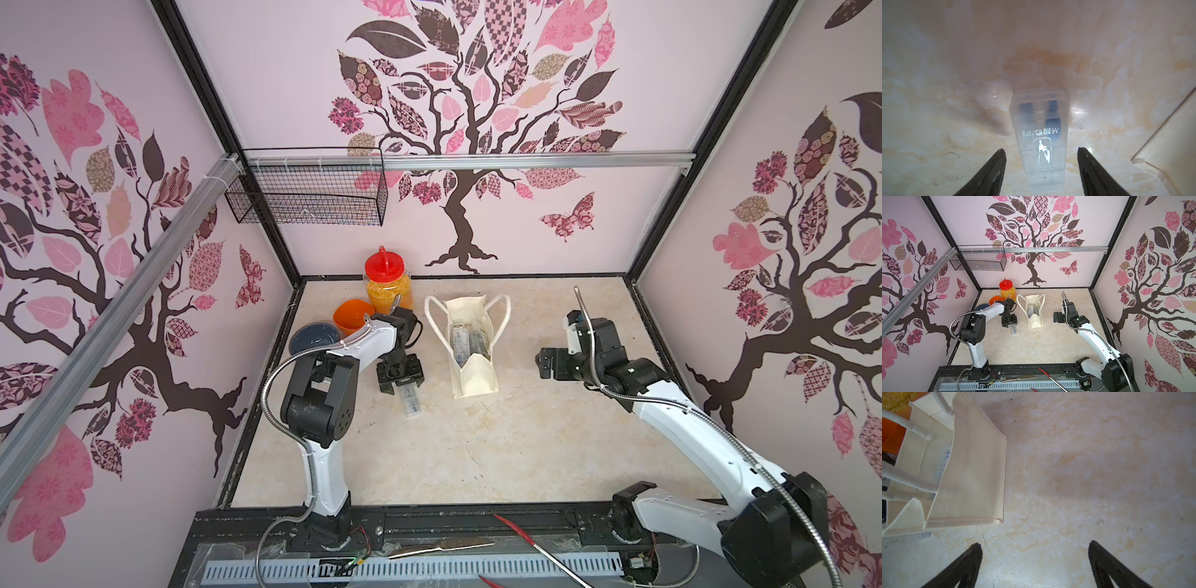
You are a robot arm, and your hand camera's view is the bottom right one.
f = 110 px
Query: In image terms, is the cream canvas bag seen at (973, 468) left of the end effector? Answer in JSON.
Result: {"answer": true}
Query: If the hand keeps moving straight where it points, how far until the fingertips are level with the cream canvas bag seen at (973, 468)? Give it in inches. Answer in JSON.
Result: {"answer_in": 5.5}
